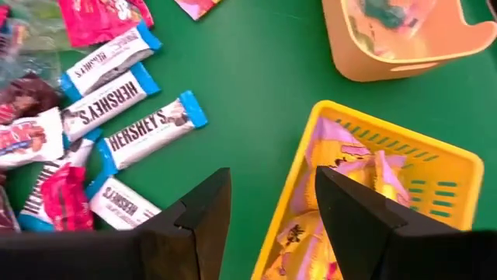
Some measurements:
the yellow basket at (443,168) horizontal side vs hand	right
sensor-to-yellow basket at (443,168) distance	17.5cm
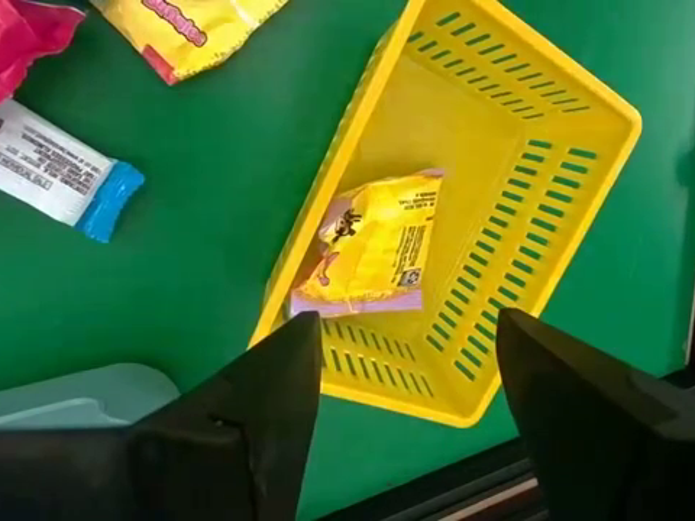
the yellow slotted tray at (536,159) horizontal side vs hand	right
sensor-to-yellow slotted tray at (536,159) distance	22.8cm
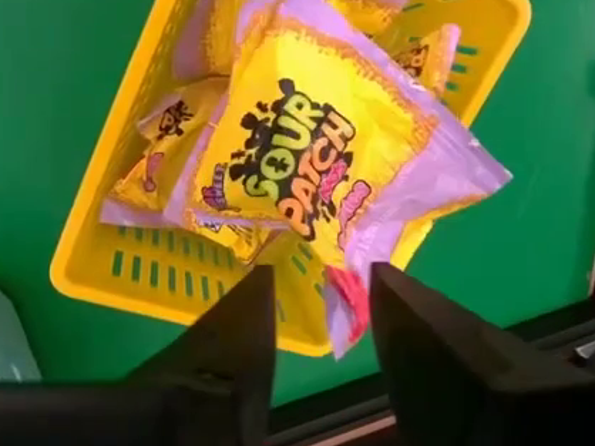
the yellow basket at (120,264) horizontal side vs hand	left
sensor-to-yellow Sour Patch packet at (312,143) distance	11.3cm
